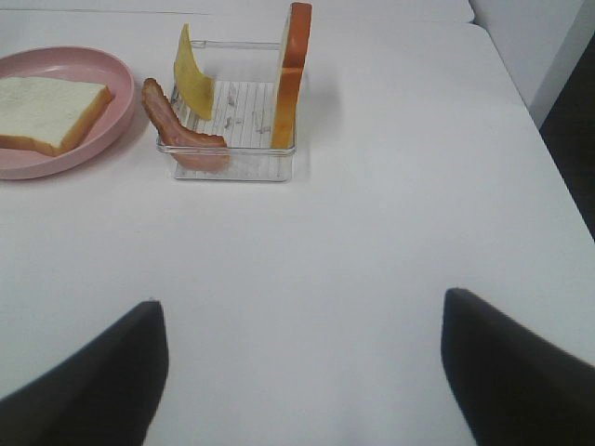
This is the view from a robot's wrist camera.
Prompt: Using depth, how far is point (536, 45) from point (188, 386)? Measure in cm.
Response: 51.4 centimetres

Prompt: point (211, 420) or point (4, 143) nearer to camera
Response: Point (211, 420)

Prompt: From the camera's viewpoint, is point (104, 59) closer in than point (230, 405)? Return a boolean.
Response: False

Prompt: Which one is farther, camera-wise: point (191, 378) or point (536, 45)?
Response: Point (536, 45)

Prompt: What's the distance to point (188, 386) from the camera position? Measure in cm.
Response: 34.0 centimetres

Prompt: How much is the distance from point (104, 59) to point (4, 143)? Measure in cm.
Response: 15.2 centimetres

